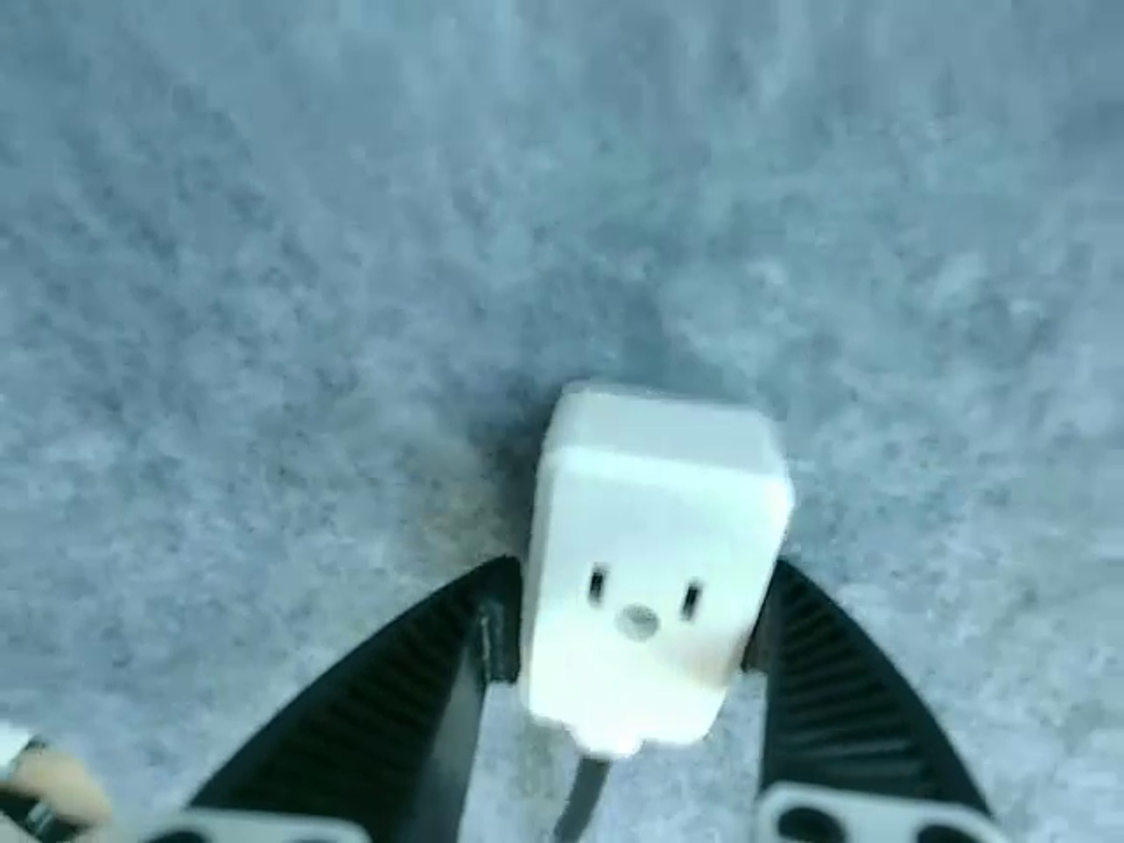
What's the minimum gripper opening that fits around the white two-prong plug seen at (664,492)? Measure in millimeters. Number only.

32

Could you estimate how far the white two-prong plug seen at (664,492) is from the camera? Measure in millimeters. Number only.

104

